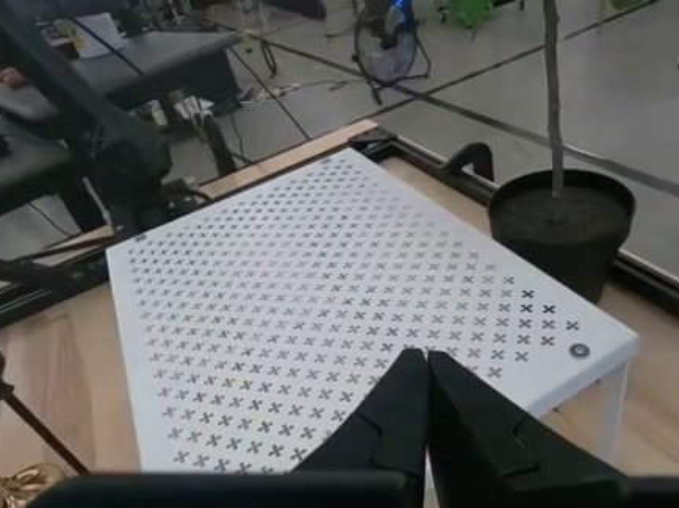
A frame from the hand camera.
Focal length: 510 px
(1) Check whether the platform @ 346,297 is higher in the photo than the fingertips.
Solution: yes
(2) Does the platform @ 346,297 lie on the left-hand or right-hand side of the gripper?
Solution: left
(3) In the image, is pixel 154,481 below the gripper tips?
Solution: yes
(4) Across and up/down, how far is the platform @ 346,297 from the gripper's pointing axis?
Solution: left 3.1 cm, down 5.8 cm
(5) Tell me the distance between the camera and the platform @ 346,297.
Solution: ~30.3 cm
